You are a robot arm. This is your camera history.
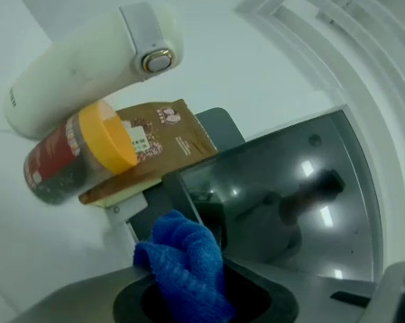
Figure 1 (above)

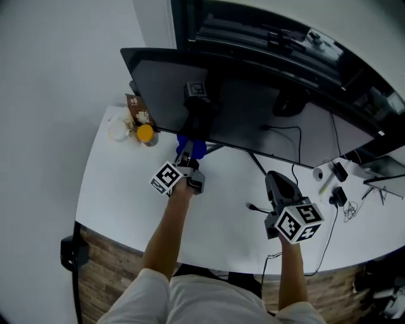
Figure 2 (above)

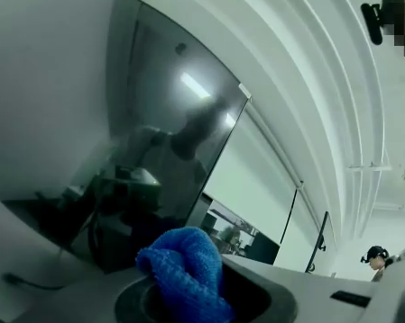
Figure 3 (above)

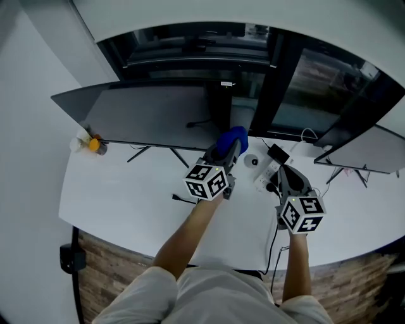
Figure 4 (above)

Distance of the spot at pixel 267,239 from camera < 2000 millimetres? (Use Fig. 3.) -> Yep
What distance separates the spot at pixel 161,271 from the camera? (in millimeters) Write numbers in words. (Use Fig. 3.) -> Fifty-five millimetres
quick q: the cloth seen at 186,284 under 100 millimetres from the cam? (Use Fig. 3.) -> Yep
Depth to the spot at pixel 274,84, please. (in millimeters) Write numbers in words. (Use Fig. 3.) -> Six hundred thirty-eight millimetres
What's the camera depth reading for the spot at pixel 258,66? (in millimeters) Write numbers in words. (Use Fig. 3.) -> Six hundred nine millimetres
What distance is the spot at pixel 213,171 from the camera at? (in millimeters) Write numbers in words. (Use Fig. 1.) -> One hundred twenty-nine millimetres
